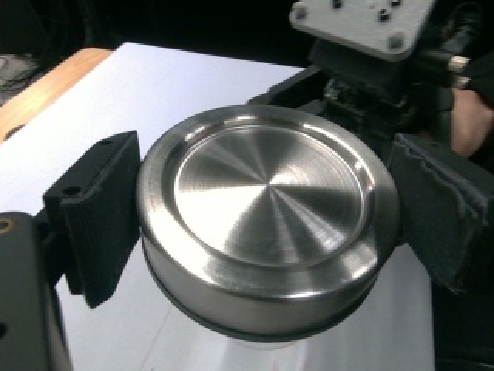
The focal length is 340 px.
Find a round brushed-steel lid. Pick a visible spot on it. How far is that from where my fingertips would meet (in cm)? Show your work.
Where the fingertips would meet: at (258, 171), depth ≈ 10.8 cm
Round brushed-steel lid: at (267, 198), depth ≈ 9.0 cm
Ahead = object depth − fingertip depth = 9.0 − 10.8 = -1.8 cm
Right of the fingertips ≈ 0.2 cm
Down from the fingertips ≈ 0.8 cm
Straight-line distance = √(ahead² + right² + down²) = √((-1.8)² + 0.2² + 0.8²) = 2.0 cm
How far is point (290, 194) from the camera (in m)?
0.091
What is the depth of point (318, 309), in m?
0.077
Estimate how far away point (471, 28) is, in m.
0.141
